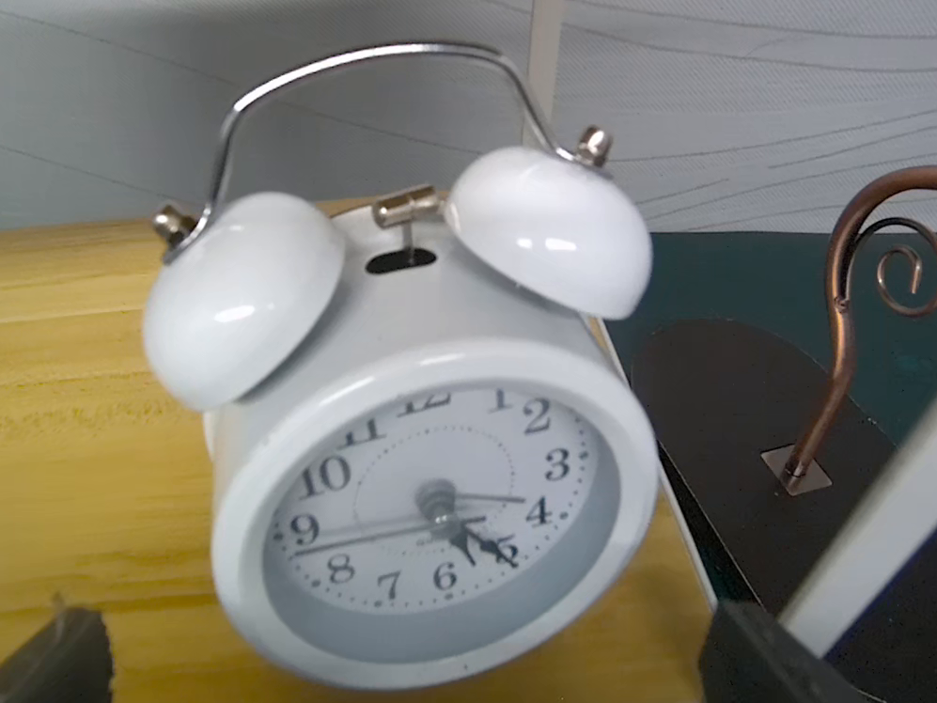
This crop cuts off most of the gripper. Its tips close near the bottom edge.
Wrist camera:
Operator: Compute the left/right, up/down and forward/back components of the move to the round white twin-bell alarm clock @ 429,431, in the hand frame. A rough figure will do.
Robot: 0.00 meters right, 0.02 meters up, 0.03 meters forward.
